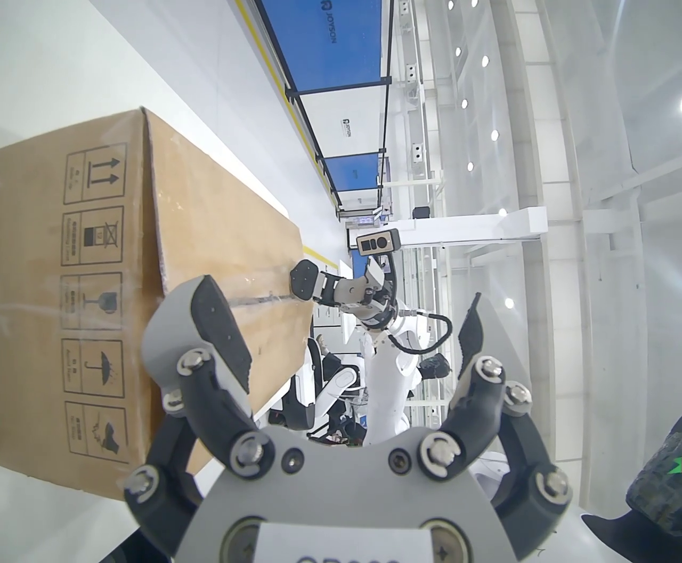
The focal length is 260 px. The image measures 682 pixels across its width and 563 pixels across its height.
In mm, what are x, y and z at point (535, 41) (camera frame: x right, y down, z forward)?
(3699, -4736, 4479)

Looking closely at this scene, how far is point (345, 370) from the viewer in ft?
6.709

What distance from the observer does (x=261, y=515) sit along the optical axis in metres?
0.050

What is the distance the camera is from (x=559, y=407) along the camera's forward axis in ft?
13.313

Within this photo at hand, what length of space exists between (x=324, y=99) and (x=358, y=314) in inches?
131.13

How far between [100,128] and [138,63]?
0.909ft

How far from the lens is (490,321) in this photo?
0.095 meters

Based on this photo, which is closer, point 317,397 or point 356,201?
point 317,397

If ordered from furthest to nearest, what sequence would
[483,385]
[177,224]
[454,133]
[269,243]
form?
[454,133] > [269,243] > [177,224] > [483,385]

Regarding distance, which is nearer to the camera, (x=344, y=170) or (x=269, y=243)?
(x=269, y=243)

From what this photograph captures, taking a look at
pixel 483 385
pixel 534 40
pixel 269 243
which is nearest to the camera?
pixel 483 385

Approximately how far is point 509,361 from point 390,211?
23.050ft

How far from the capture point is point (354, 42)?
7.204ft

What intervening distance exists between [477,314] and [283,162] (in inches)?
115.49

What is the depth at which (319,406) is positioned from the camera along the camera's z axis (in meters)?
2.053

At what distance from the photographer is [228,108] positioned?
1.630 metres

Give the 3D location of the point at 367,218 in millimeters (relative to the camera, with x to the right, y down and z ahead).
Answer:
(566, -1721, 6922)

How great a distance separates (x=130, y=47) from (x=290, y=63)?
9.184 feet

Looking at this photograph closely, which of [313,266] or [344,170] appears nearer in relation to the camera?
[313,266]

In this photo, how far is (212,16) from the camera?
1.413 meters

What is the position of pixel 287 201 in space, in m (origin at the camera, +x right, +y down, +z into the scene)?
(-0.645, -0.887, 2.790)

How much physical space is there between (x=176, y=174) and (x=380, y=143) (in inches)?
164.56

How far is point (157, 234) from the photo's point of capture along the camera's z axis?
14.9cm
